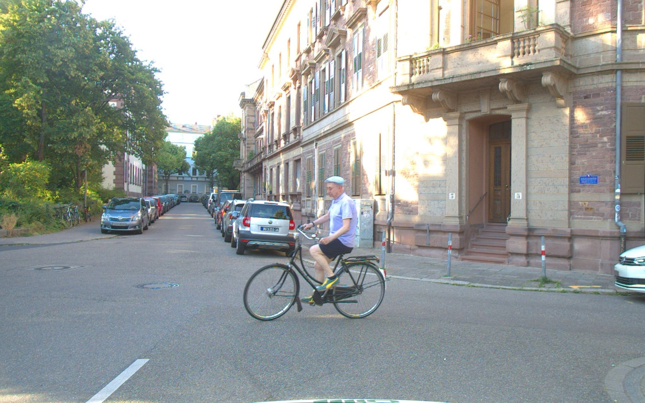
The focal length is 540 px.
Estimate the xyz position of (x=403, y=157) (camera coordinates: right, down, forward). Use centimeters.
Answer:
(238, -121, 1693)

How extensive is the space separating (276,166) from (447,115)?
25.4 m

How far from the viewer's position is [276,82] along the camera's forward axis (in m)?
40.9

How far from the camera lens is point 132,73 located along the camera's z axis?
32459mm

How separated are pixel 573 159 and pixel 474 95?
3.20m

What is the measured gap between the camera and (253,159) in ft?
189

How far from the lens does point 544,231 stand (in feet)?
45.0

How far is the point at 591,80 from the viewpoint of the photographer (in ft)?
43.0

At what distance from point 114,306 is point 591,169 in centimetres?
1111

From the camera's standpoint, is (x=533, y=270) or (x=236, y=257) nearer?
(x=533, y=270)

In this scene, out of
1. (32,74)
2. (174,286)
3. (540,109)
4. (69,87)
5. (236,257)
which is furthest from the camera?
(69,87)

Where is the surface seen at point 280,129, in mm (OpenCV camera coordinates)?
(-3473, -4806, 39614)

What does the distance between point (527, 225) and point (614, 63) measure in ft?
13.6

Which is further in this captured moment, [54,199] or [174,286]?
[54,199]

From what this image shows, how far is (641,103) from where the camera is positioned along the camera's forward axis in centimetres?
1256

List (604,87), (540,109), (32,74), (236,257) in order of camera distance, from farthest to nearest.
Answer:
(32,74)
(236,257)
(540,109)
(604,87)

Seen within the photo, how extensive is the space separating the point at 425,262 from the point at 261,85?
43.5 meters

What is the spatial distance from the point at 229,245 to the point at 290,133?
53.4ft

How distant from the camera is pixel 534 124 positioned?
1395cm

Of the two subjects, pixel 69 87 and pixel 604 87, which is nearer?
pixel 604 87

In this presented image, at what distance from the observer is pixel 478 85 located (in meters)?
14.6

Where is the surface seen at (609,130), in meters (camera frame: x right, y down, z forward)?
(6.67, -1.53, 12.85)

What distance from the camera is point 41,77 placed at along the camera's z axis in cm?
2787
